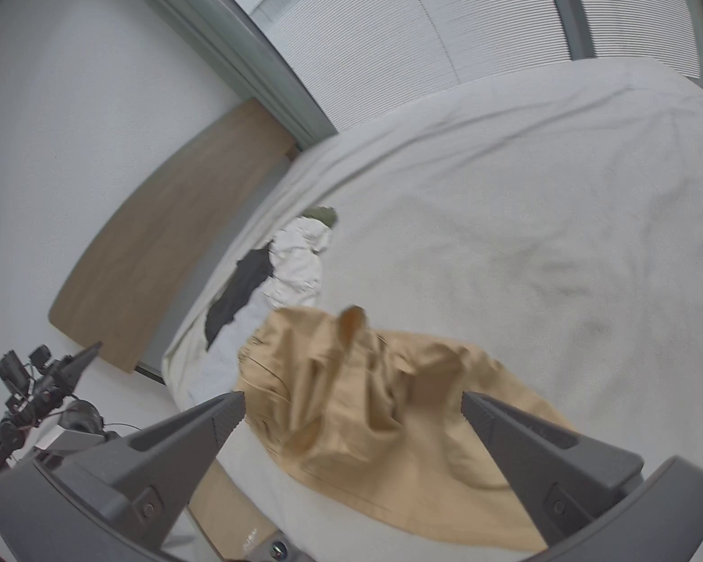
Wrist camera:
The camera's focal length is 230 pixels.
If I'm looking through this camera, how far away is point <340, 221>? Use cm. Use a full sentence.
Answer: Measured from the camera, point <340, 221> is 57.4 centimeters away.
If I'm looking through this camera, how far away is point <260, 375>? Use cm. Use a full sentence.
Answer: Measured from the camera, point <260, 375> is 28.0 centimeters away.
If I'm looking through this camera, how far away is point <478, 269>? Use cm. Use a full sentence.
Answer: Measured from the camera, point <478, 269> is 29.1 centimeters away.
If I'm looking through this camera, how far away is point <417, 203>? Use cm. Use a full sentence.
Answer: Measured from the camera, point <417, 203> is 44.4 centimeters away.
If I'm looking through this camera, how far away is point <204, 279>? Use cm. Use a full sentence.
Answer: Measured from the camera, point <204, 279> is 94.8 centimeters away.
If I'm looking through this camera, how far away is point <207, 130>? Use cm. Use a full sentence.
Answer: Measured from the camera, point <207, 130> is 91.7 centimeters away.
